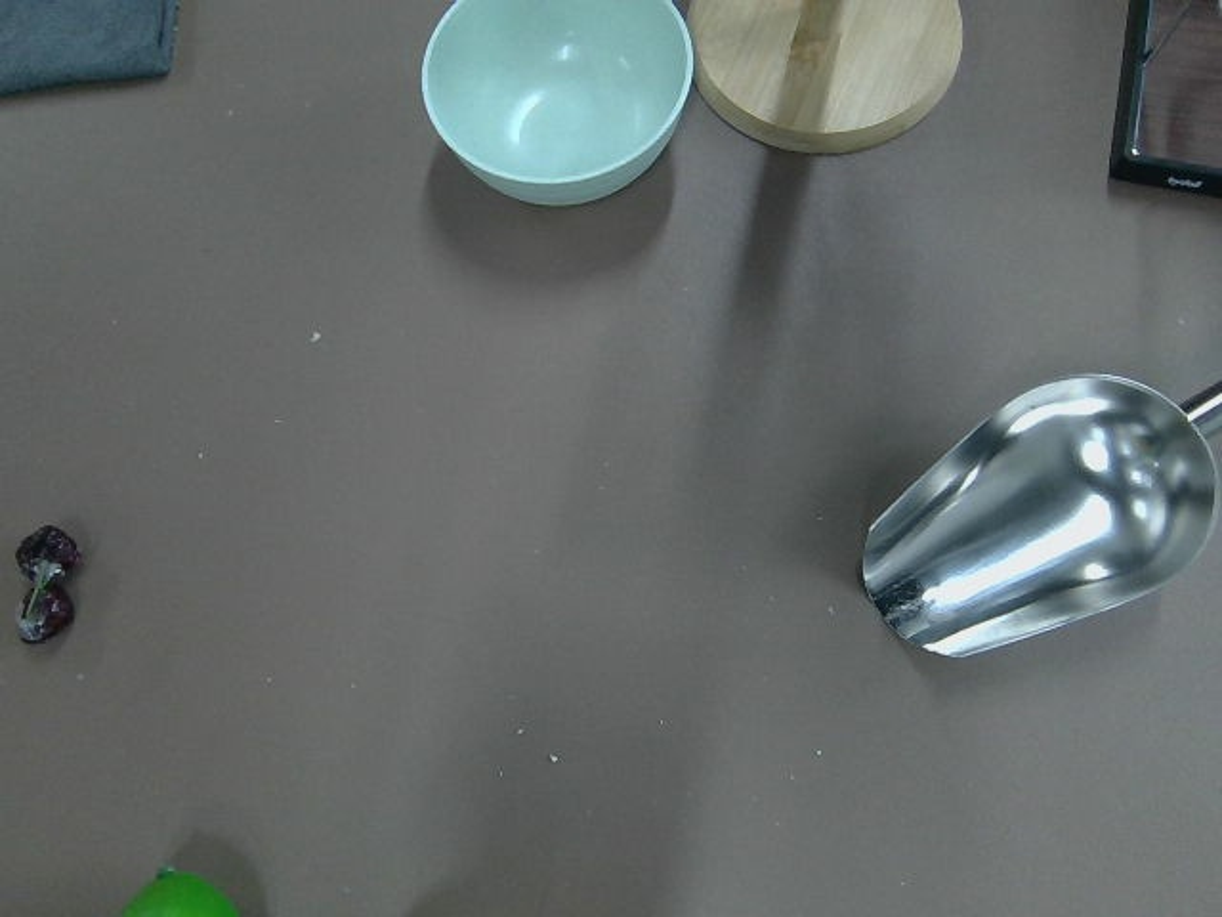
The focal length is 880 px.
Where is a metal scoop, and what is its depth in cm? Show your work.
Location: (1041, 516)
Edge pixels: (1011, 401), (1089, 616)
Apparent span = √((1089 - 1011)² + (616 - 401)²) = 229 px
Physical span ≈ 9.8 cm
Distance from the camera = focal length · physical span / apparent span = 880 · 9.8 / 229 = 37.7 cm
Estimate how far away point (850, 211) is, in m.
0.466
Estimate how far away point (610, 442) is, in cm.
43.9
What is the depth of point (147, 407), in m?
0.463
